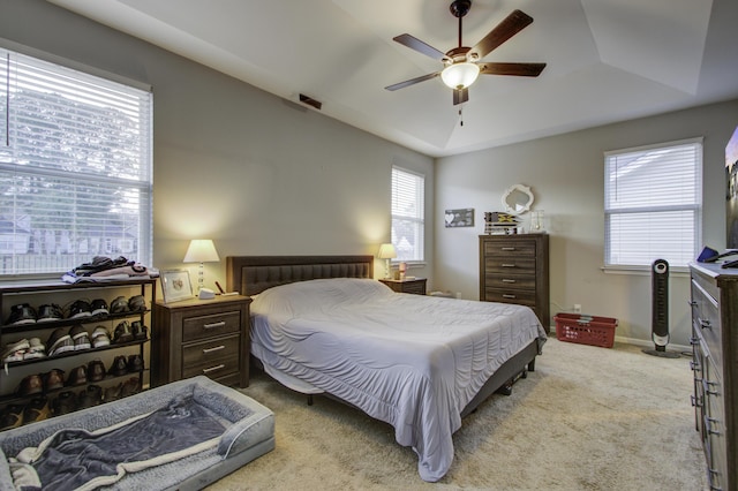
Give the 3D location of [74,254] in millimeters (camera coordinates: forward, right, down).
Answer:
(2604, -2273, 67)

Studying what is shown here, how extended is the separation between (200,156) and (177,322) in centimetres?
159

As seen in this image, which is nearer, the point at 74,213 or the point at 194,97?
the point at 74,213

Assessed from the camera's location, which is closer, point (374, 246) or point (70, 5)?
point (70, 5)

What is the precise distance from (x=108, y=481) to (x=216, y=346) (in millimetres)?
1234

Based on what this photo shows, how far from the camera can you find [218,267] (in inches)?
134

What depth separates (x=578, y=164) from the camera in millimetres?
4871

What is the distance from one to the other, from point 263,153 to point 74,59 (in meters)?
1.65

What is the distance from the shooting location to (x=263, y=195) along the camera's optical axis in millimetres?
3766

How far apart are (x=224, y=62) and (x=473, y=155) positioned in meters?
4.20

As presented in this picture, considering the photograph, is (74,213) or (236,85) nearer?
(74,213)

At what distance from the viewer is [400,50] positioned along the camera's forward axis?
3568 mm

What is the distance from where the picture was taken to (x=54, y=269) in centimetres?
252

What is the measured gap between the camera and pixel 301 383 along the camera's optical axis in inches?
104

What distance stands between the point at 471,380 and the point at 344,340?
2.92 feet

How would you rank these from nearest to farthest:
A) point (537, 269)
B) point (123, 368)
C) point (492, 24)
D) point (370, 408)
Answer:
point (370, 408), point (123, 368), point (492, 24), point (537, 269)

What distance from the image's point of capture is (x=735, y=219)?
2270 mm

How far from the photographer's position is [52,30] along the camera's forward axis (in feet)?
8.12

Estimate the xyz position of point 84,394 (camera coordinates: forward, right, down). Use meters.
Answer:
(2.38, -2.00, 1.05)

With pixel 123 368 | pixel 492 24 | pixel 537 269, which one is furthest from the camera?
pixel 537 269

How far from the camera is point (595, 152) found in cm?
473

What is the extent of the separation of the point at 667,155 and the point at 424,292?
142 inches

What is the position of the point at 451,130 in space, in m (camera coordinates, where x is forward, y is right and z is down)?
(5.37, 1.31, -1.82)
